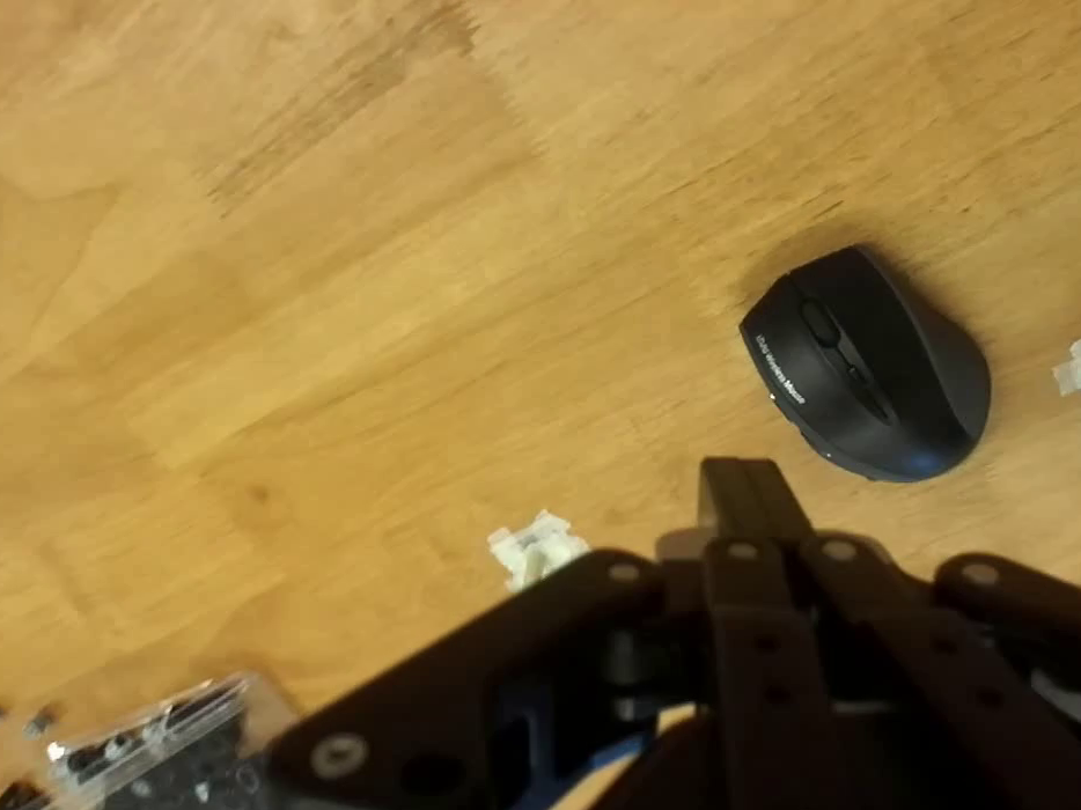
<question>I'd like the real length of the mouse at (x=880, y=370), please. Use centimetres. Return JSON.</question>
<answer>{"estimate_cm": 10.0}</answer>
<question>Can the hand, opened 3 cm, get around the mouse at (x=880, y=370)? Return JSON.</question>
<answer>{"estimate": false}</answer>
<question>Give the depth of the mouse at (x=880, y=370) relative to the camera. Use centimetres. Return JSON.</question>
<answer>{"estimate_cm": 30.6}</answer>
